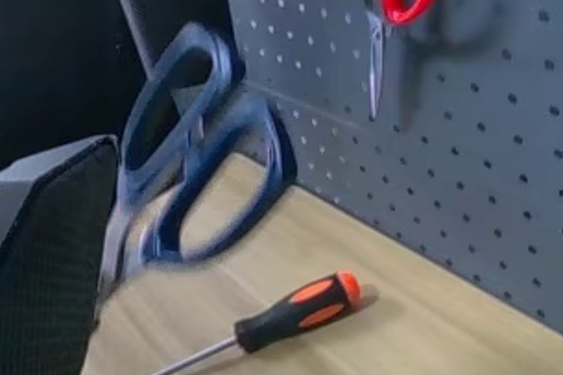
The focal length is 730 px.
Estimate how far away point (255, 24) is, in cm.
54.6
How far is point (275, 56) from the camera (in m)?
0.542
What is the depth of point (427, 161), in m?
0.443
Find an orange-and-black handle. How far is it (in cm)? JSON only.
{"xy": [323, 300], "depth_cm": 46.0}
